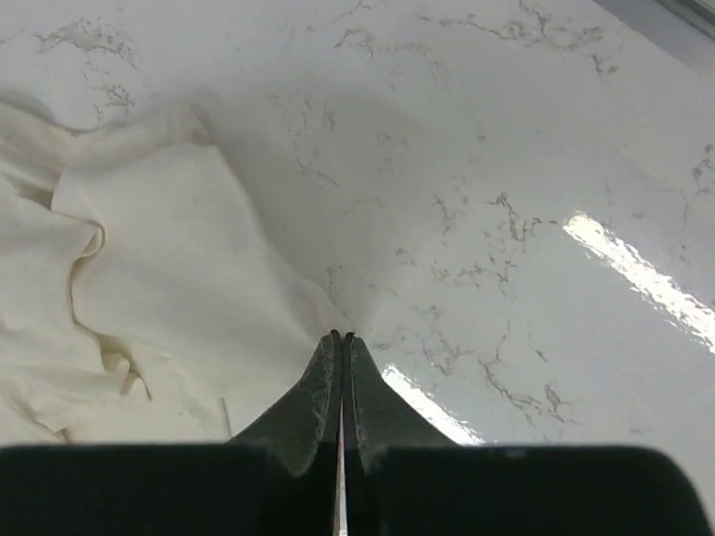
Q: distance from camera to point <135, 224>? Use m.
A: 0.262 m
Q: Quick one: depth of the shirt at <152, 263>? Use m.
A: 0.261 m
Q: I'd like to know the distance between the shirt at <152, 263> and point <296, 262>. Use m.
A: 0.074 m
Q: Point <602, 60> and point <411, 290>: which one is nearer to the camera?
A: point <602, 60>
